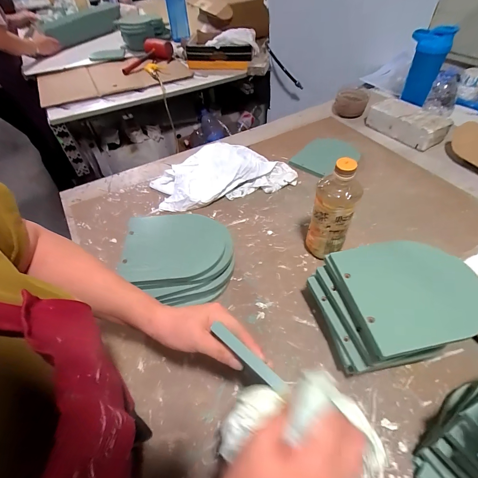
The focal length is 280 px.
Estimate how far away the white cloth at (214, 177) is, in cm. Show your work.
Edges: (158, 205), (297, 175)
Real size ≈ 35.0 cm
Apparent size = √((297 − 158)² + (205 − 175)²) = 142 px
Distance = focal length × real size / apparent size = 280 × 35.0 / 142 = 69.0 cm
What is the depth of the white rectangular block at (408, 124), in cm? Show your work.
Edges: (368, 111), (444, 137)
Real size ≈ 23.6 cm
Apparent size = √((444 − 368)² + (137 − 111)²) = 80 px
Distance = focal length × real size / apparent size = 280 × 23.6 / 80 = 82.6 cm
